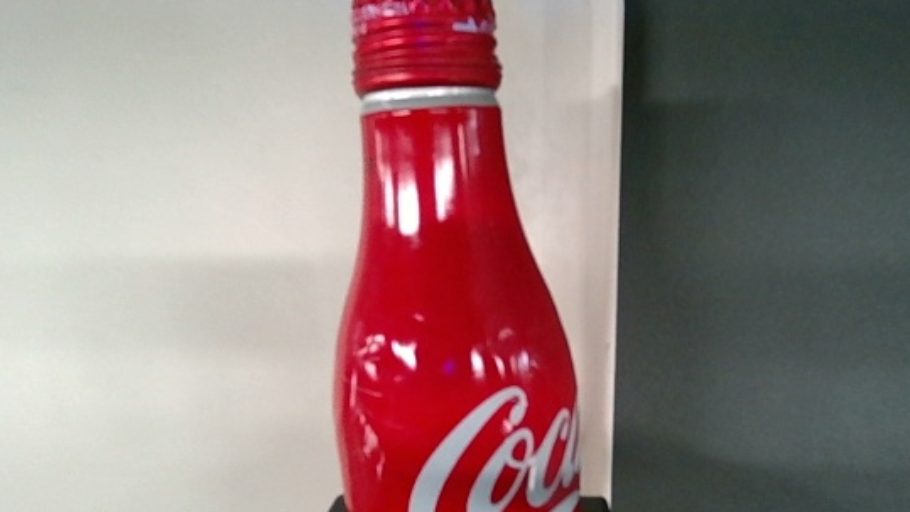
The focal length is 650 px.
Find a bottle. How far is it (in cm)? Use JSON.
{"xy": [461, 374], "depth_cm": 10.9}
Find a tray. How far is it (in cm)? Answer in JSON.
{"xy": [140, 237], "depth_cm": 22.9}
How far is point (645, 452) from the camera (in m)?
0.211
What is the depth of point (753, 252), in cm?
19.8
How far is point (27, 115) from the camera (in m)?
0.229
